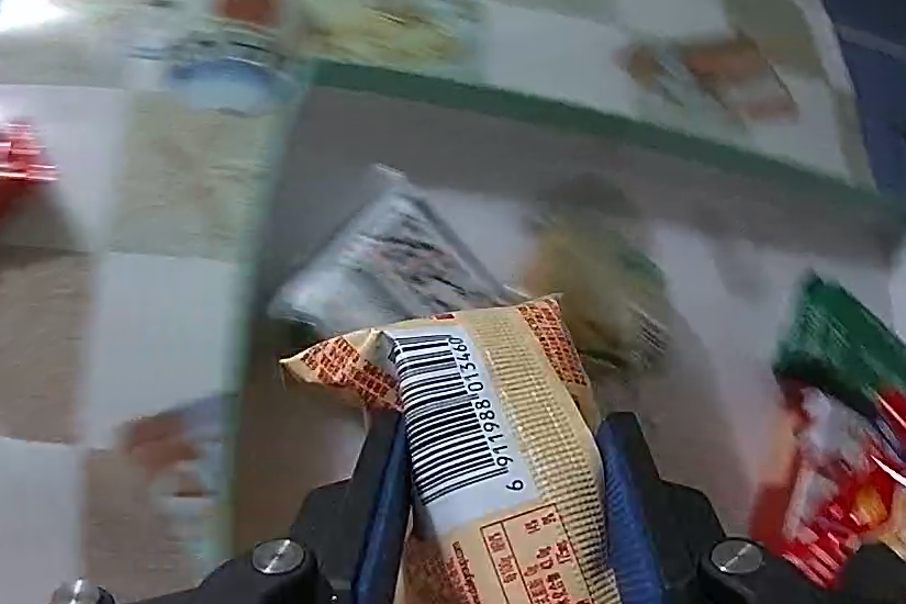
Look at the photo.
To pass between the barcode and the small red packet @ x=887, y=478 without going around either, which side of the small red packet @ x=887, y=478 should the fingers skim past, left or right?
Left
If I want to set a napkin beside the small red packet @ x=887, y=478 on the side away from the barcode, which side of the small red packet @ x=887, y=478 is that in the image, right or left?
Right
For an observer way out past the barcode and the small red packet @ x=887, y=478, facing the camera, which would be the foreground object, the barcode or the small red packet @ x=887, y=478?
The small red packet
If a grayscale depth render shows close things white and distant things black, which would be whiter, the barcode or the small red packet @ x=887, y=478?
The barcode
